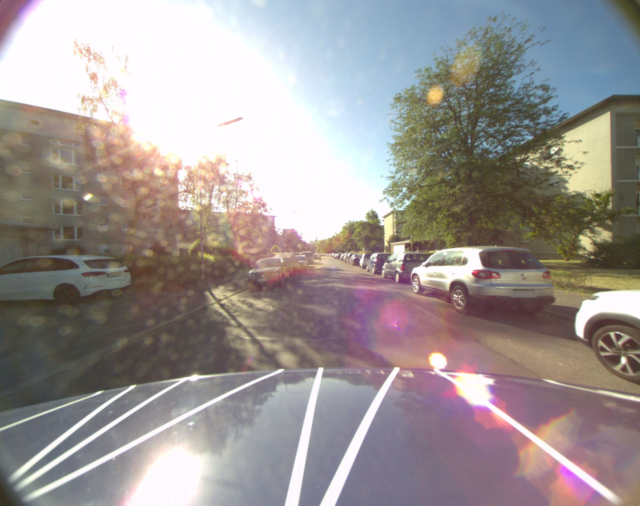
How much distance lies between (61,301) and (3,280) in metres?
1.77

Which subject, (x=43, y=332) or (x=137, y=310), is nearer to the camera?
(x=43, y=332)

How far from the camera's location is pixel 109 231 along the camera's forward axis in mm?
25063

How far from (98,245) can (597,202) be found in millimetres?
45714

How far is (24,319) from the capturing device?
19.7 feet

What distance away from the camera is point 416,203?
21.4 metres

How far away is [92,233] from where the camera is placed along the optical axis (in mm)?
24402

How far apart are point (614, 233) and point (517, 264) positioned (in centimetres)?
2251

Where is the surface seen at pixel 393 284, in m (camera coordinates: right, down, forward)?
(3.72, 1.47, 11.62)

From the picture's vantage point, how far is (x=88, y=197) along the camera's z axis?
24230 mm

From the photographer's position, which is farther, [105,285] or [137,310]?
[105,285]

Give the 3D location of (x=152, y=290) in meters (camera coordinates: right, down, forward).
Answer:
(-7.63, 1.56, 10.19)

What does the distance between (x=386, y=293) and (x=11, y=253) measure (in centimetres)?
1444

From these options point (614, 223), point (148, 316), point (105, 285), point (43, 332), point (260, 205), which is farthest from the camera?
point (260, 205)

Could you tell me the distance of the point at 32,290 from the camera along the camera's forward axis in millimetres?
6805

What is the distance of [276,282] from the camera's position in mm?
10350

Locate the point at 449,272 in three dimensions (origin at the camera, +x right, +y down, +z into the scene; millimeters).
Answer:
(3358, 455, 5904)

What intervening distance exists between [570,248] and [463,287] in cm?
2222

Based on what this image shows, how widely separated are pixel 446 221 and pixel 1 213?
4248 centimetres

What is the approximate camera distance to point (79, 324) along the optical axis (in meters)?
5.59

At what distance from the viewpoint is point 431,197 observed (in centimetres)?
2180

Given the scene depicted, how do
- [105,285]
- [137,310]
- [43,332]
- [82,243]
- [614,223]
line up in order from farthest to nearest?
[82,243] → [614,223] → [105,285] → [137,310] → [43,332]

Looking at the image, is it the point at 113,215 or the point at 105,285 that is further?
the point at 113,215
